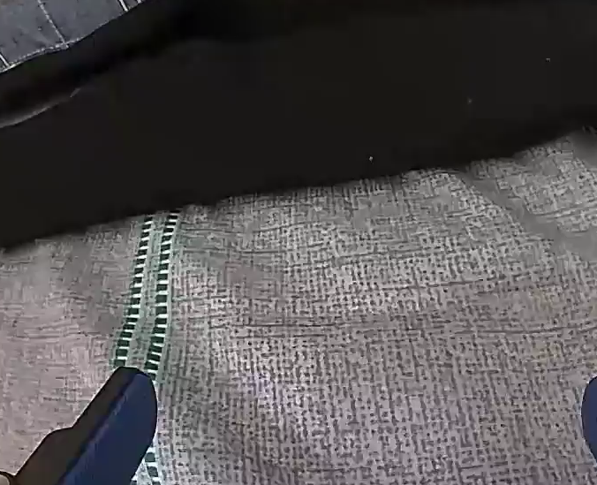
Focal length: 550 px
1. I need to know which of the point at (570, 13) and the point at (199, 309) is farther from the camera. Use a full sentence.
Between the point at (570, 13) and the point at (199, 309), the one lying at greater depth is the point at (570, 13).
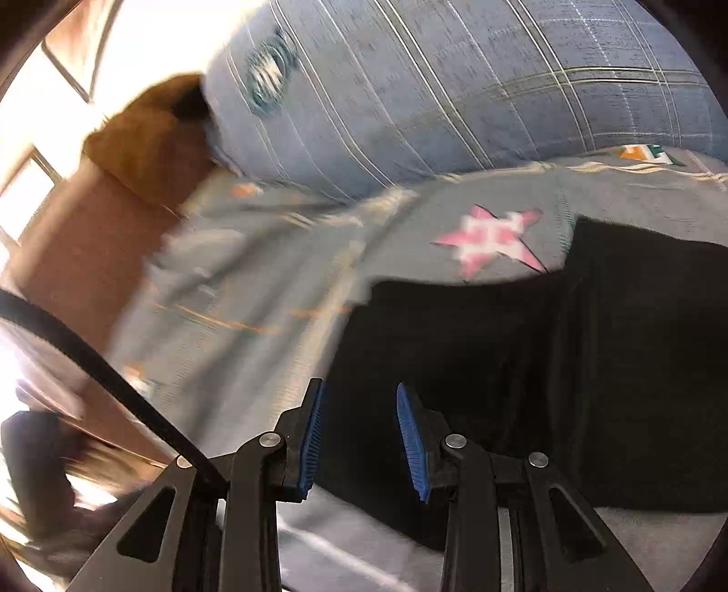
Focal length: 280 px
2. I need to know which of the point at (264, 385) and the point at (202, 371) is farther from the camera. Use a full sentence.
Between the point at (264, 385) and the point at (202, 371), the one lying at greater depth is the point at (202, 371).
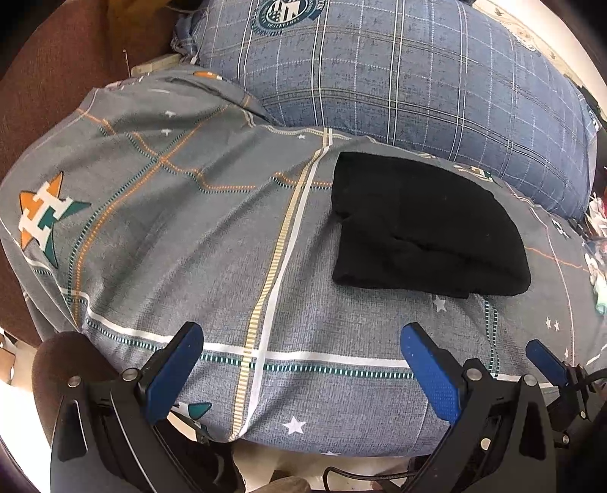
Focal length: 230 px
3. I need to know which of the point at (346, 80) and the point at (458, 273) is farther from the camera. Use a full sentence.
Between the point at (346, 80) and the point at (458, 273), the one lying at greater depth is the point at (346, 80).
